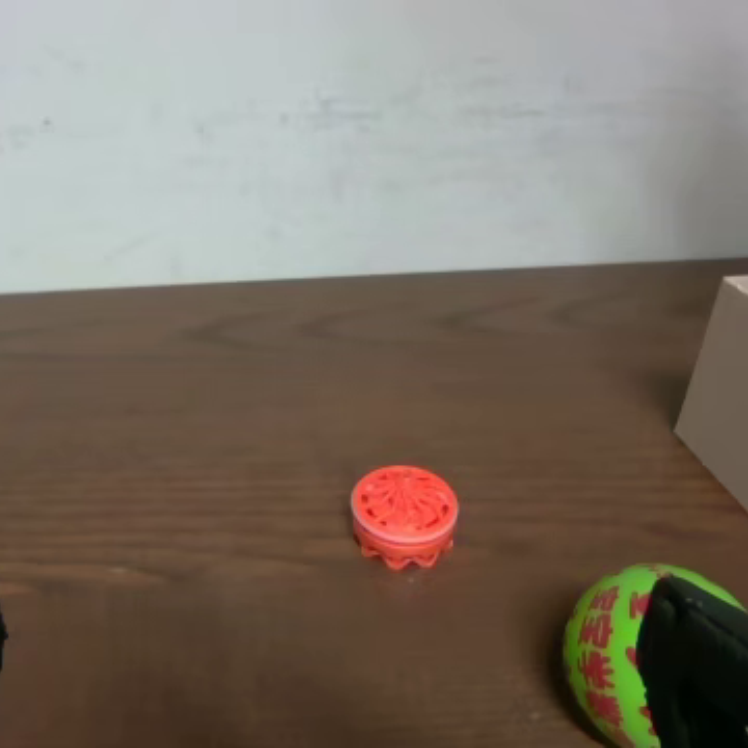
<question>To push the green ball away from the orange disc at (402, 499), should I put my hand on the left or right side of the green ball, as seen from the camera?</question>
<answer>Left.</answer>
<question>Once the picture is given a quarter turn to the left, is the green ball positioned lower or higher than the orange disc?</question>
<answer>Higher.</answer>
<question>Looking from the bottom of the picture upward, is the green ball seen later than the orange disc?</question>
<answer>No.</answer>
